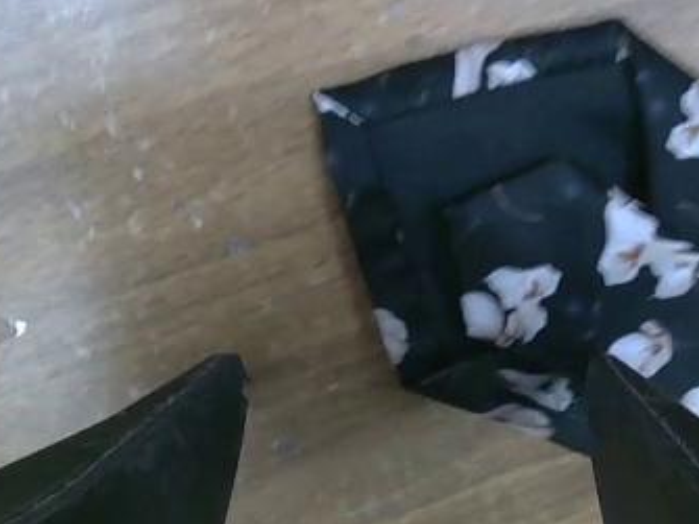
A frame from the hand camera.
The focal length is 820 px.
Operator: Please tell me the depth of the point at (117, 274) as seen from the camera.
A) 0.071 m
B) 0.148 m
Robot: B
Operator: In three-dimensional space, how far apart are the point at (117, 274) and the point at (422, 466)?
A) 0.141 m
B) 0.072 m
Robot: B
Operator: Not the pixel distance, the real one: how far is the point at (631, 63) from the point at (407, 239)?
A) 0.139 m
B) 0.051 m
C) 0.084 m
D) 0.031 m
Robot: B
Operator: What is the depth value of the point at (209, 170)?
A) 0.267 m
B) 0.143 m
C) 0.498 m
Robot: B
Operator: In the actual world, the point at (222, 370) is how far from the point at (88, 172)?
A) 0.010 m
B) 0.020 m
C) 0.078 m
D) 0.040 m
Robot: D
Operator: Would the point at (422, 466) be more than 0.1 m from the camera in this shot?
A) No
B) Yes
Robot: B
